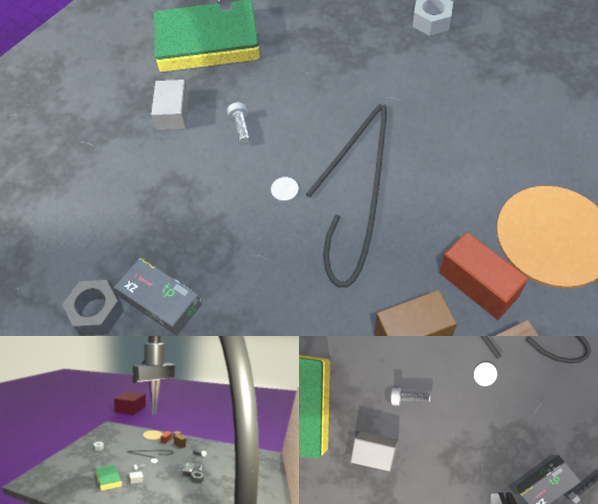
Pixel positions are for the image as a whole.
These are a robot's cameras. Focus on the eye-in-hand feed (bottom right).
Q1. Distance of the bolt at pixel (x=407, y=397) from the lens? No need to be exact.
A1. 30 centimeters

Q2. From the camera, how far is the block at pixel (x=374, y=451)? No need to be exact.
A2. 31 centimeters

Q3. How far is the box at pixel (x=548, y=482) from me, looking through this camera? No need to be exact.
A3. 32 centimeters

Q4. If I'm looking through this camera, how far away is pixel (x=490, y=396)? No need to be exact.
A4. 32 centimeters

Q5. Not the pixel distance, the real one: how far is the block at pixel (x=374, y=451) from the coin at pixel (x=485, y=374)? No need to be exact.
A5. 14 centimeters

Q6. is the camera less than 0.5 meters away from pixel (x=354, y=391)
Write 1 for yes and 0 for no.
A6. 1

